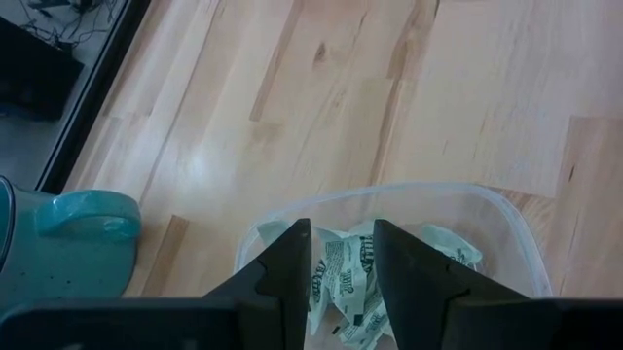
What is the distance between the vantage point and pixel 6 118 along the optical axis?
2.369 metres

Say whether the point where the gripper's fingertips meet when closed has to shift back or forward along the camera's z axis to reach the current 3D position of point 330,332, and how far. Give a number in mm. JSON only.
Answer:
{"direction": "forward", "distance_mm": 79}

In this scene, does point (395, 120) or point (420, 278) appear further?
point (395, 120)

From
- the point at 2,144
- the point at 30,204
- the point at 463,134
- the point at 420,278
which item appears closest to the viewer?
the point at 420,278

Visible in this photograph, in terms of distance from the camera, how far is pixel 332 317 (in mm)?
190

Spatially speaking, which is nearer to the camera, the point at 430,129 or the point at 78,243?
the point at 430,129

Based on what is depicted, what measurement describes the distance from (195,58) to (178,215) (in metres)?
0.165

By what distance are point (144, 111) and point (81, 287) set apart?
0.601ft

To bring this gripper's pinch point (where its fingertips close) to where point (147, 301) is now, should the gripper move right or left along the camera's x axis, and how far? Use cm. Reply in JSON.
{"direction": "left", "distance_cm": 2.9}

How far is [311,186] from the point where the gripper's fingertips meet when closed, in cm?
11.7

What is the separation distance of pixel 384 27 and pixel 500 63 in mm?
88

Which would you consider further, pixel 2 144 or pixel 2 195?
pixel 2 144

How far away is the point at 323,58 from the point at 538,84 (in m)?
0.149

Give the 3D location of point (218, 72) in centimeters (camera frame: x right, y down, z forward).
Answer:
(-9.2, -10.2, 30.3)

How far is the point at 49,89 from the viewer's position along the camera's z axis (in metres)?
1.987

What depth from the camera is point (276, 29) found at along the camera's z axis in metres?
0.287

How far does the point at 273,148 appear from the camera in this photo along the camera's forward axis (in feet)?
0.817

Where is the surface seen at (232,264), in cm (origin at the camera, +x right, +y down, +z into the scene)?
(-6.1, 6.4, 23.3)

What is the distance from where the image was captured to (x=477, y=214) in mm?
176

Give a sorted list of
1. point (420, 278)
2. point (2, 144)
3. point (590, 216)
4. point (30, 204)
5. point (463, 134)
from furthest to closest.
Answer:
point (2, 144) → point (30, 204) → point (463, 134) → point (590, 216) → point (420, 278)

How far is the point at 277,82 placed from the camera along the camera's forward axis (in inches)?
10.52

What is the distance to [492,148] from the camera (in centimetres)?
18.3

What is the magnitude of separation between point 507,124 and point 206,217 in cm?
22.3

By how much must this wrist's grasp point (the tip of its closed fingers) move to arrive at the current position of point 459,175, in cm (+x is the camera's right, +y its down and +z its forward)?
(7.6, -2.1, 7.6)

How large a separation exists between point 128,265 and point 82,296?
3.8 cm

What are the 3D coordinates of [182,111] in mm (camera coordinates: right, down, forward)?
(-129, -66, 308)

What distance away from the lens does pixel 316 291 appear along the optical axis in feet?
0.616
